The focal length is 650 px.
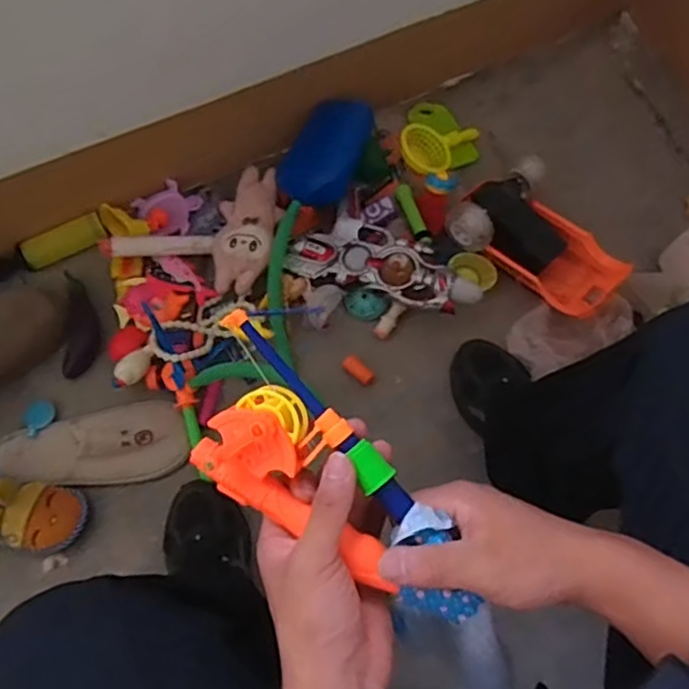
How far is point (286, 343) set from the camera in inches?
36.23

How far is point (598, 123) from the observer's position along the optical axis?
1023mm

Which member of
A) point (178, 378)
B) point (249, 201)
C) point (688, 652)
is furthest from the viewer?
point (249, 201)

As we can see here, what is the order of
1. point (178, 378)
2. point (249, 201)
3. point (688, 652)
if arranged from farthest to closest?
1. point (249, 201)
2. point (178, 378)
3. point (688, 652)

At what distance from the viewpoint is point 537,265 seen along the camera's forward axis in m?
0.893

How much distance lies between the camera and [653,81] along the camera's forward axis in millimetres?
1047

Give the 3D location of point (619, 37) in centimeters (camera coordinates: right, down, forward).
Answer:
(47.3, -52.8, 112.0)

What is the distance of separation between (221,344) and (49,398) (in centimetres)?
25.0

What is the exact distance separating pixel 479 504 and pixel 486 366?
49.1 cm

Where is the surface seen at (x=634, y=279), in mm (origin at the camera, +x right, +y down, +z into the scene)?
(415, -93, 933)

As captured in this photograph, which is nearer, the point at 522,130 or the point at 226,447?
the point at 226,447

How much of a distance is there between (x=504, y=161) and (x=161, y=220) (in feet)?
1.779

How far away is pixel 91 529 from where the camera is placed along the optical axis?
0.836 meters

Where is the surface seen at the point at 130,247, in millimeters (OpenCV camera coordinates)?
(-302, -137, 919)

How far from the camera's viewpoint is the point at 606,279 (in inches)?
35.69

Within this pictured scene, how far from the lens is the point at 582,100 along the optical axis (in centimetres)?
102.3

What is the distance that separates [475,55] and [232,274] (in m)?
0.724

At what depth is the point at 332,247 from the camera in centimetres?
92.3

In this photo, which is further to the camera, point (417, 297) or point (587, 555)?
point (417, 297)

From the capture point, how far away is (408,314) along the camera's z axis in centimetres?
93.6

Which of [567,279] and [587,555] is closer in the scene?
[587,555]

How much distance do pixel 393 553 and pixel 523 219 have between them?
2.150 feet

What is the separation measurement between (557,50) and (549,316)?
1.479 feet
